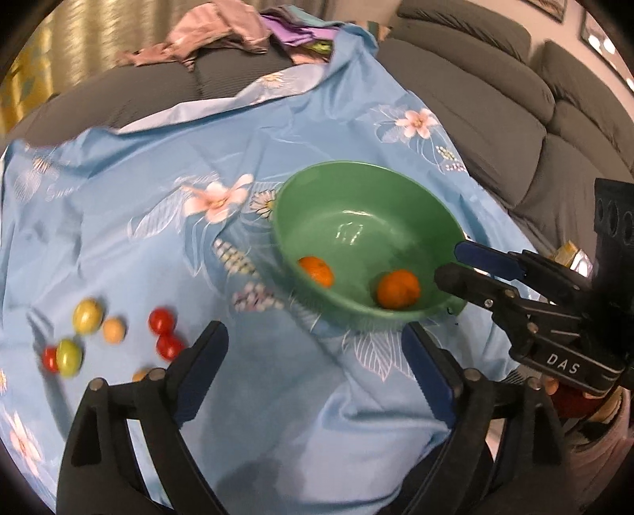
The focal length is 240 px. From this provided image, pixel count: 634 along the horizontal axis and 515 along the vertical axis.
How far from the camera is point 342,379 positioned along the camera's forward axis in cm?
17.7

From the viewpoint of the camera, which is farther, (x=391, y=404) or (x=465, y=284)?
(x=391, y=404)

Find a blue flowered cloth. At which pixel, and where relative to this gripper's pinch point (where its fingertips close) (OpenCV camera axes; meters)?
(158, 238), offset (-0.194, -0.060, 0.121)

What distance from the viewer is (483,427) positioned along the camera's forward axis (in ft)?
0.140

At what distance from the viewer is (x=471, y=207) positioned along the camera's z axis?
38.7cm

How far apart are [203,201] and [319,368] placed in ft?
0.775

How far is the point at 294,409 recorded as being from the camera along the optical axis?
0.157 meters

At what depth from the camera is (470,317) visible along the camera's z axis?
0.256m

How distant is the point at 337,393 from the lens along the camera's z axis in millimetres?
173

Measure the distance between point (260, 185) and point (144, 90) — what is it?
0.382 m

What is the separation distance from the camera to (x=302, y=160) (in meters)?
0.409

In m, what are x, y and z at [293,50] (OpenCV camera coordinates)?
(-0.068, -0.583, 0.491)

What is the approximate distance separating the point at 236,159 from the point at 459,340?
42.3 cm

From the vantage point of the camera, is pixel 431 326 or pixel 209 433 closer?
pixel 209 433

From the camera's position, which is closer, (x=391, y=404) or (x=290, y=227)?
(x=391, y=404)

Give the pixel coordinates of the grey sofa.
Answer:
[495, 79]

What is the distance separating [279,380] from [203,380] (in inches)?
4.60

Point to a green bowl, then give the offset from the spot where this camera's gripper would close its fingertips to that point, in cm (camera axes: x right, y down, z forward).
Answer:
(357,167), offset (5.0, -14.8, 15.5)

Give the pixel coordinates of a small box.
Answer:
(568, 252)

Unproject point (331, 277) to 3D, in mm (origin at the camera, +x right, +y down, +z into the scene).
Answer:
(14, 18, 242)

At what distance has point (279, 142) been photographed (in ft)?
1.411
